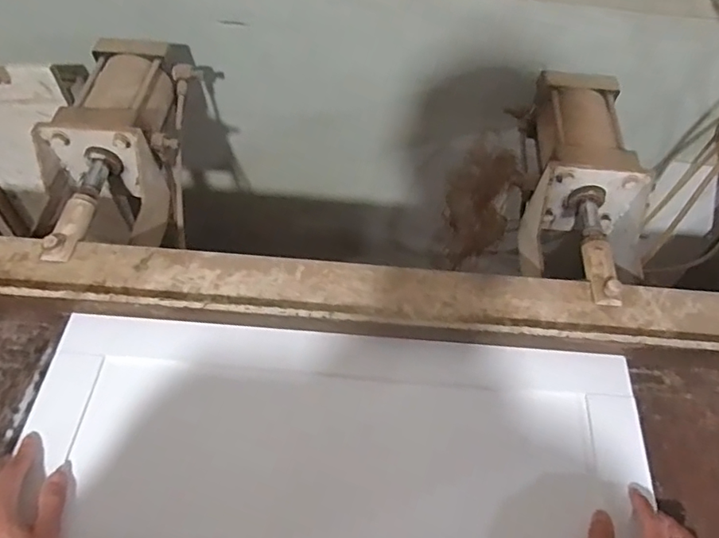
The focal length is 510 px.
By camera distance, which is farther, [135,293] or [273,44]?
[273,44]

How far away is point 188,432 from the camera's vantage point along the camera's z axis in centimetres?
58.6

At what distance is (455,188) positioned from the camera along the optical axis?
113.8cm

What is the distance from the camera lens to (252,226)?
1266 mm

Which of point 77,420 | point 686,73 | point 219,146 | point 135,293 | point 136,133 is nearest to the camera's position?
point 77,420

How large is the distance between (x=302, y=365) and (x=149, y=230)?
1.020 ft

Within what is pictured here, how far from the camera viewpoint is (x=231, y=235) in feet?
4.144

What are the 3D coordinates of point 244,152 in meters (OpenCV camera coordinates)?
(-0.243, -0.248, 1.090)

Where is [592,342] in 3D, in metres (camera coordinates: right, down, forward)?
(0.269, 0.085, 0.588)

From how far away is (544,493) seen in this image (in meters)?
0.567

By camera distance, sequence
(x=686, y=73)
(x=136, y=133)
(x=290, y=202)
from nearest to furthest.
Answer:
(x=136, y=133), (x=686, y=73), (x=290, y=202)

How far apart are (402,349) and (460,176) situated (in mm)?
564

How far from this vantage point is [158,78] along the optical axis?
79.3 centimetres

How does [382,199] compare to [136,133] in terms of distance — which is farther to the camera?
[382,199]

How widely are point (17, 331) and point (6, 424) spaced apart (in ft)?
0.384

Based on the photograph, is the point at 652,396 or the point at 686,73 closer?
the point at 652,396

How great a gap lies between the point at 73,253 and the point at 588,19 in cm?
83.2

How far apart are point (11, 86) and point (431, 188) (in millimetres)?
800

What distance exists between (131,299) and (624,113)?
0.862 meters

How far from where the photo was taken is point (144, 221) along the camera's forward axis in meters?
0.729

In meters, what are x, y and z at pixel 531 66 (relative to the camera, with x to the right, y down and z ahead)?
(0.292, -0.344, 0.862)

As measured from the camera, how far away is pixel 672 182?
97.3 cm

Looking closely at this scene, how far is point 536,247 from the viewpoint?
71.0 cm
